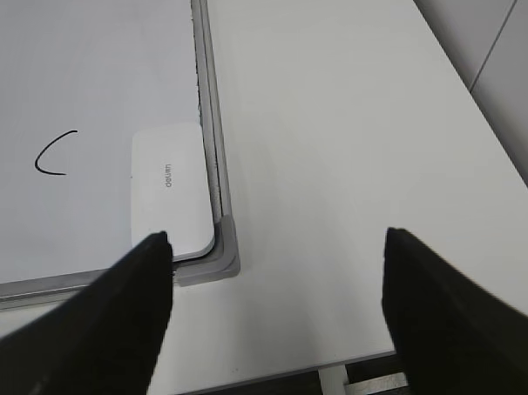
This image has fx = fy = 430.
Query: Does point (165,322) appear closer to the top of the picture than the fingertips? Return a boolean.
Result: False.
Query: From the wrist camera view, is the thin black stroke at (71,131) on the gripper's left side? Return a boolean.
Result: True
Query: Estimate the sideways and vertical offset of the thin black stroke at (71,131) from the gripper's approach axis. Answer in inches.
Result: Go 7.6 inches left and 2.5 inches down.
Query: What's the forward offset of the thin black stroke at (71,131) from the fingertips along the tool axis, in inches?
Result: I'd say 11.8 inches.
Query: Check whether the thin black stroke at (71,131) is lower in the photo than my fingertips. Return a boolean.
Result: False.
